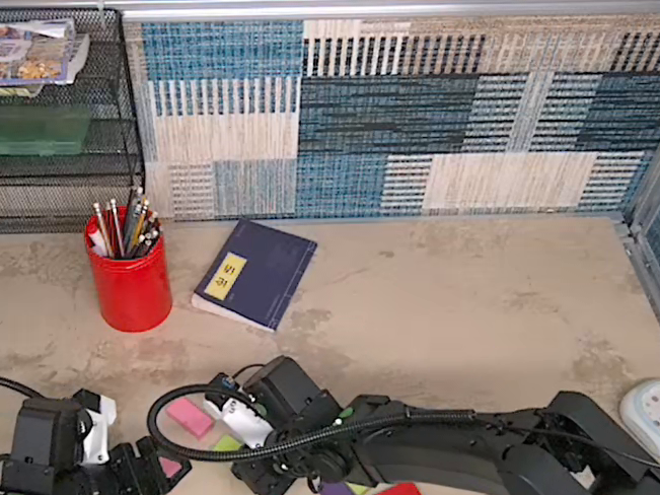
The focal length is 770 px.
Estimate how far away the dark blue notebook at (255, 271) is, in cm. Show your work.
True span ~ 15.0 cm
Endpoints: (210, 252), (300, 290)
Span in pixels = sqrt((300 - 210)**2 + (290 - 252)**2) = 98 px
Depth = focal length * true span / span in pixels = 770 * 15.0 / 98 = 117.9 cm
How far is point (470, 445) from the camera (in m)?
0.589
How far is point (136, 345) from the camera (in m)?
1.086
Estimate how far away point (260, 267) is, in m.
1.165
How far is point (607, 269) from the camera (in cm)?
117.2
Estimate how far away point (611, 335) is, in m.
1.100
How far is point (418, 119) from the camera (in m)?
1.136
